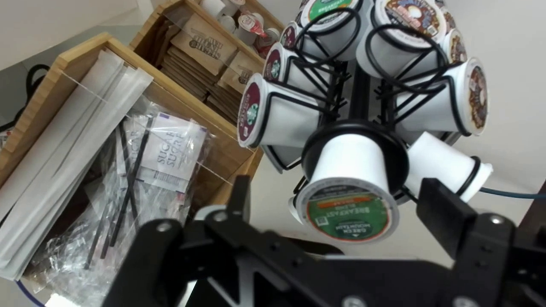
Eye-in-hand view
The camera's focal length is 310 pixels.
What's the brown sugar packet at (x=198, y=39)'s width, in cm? About 6.1 centimetres
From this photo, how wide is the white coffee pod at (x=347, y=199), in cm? About 4.8 centimetres
